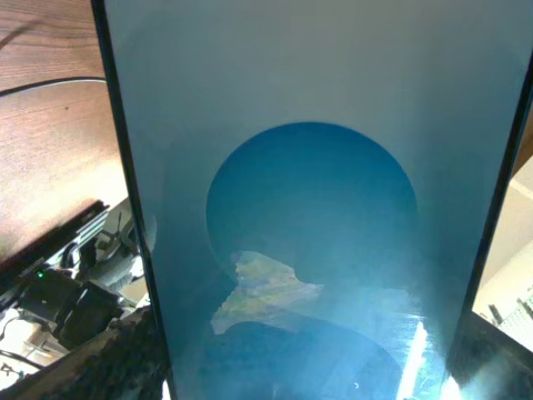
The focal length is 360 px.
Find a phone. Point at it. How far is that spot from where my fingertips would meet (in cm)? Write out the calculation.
Where the fingertips would meet: pixel (312, 328), depth ≈ 9.5 cm
Phone: pixel (319, 116), depth ≈ 6.9 cm
Forward = object depth - fingertip depth = 6.9 - 9.5 = -2.6 cm
Right of the fingertips ≈ 0.2 cm
Down from the fingertips ≈ -5.0 cm
Straight-line distance = √(forward² + right² + down²) = √((-2.6)² + 0.2² + (-5.0)²) = 5.6 cm
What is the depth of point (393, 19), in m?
0.06
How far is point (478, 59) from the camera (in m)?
0.06
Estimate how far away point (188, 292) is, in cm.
8.6
